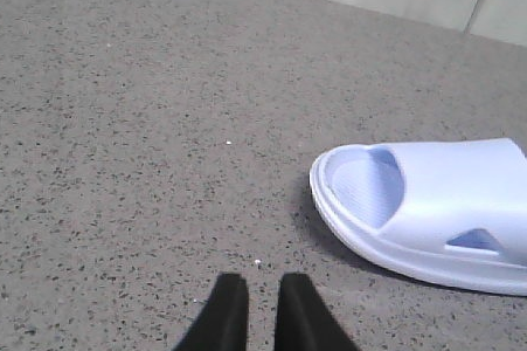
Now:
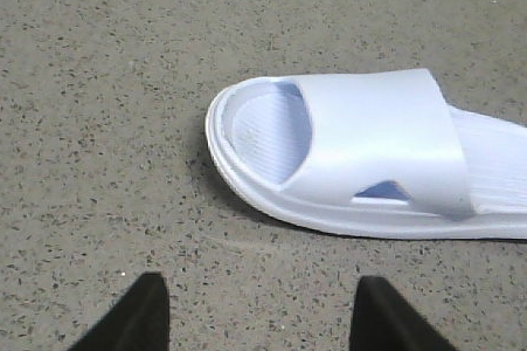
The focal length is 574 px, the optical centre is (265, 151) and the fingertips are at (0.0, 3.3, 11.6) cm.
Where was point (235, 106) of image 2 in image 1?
[334, 166]
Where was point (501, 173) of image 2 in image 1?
out of view
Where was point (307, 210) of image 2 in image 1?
[403, 255]
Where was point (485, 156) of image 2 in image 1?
out of view
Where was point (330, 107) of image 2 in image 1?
[421, 165]
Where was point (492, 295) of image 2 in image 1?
out of view
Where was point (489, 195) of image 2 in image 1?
out of view
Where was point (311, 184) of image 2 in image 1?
[406, 228]
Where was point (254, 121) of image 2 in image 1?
[350, 180]
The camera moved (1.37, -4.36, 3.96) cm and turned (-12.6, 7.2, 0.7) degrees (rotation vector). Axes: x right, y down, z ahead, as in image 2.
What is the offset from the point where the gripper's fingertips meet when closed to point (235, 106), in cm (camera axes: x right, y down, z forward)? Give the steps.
Match in image 1: (334, 166)
Lens distortion: small
With the camera's turn undone = (334, 166) rotated by (12.6, -7.2, -0.7) degrees = (261, 38)
Parallax in y = 38 - 106 = -68 px
Pixels from centre = 38 - 151 = -113 px
Depth = (focal length · move down - pixels from centre · move ahead) / parallax = (574 · (-4.36) - (-113) · 3.96) / (-68) = (-2502.64 - (-447.48)) / (-68) = -2055.16 / (-68) = 30.2 cm
Right of the camera = (x - centre x) · depth / focal length = (235 - 265) · 30.2 / 574 = -1.6 cm
Down from the camera = (y - centre y) · depth / focal length = (106 - 151) · 30.2 / 574 = -2.4 cm
From the fingertips = (right, down, depth) - fingertips = (-1.6, -2.4, 30.2) - (0.0, 3.3, 11.6) = (-1.6, -5.7, 18.6) cm
Between the fingers? no
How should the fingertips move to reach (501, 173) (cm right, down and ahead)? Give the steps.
Match in image 1: out of view, so can't triangulate
Depth by eye ≈ 33.3 cm
Right of the camera = (x - centre x) · depth / focal length = (501 - 265) · 33.3 / 574 = 13.7 cm
Down from the camera = (y - centre y) · depth / focal length = (173 - 151) · 33.3 / 574 = 1.3 cm
From the fingertips = (right, down, depth) - fingertips = (13.7, 1.3, 33.3) - (0.0, 3.3, 11.6) = (13.7, -2.0, 21.7) cm
Between the fingers? no
